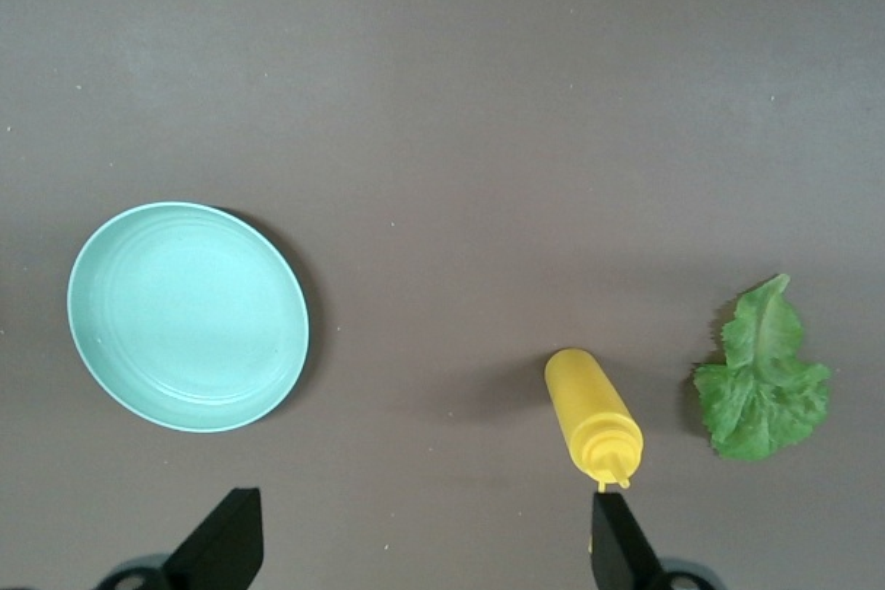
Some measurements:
### If a laser pointer held at the ruffled green lettuce leaf put its dot on the yellow squeeze bottle near (591, 414), in which direction across the image was it shining, left or right?
Left.

### Would the ruffled green lettuce leaf have to move rightward in the image to sit directly above or below the yellow squeeze bottle near (591, 414)?
No.

### Suppose you stand behind the camera facing the same way. Which shoulder, right or left, is the mint-green plate near (187, 315) closer to?
Left.

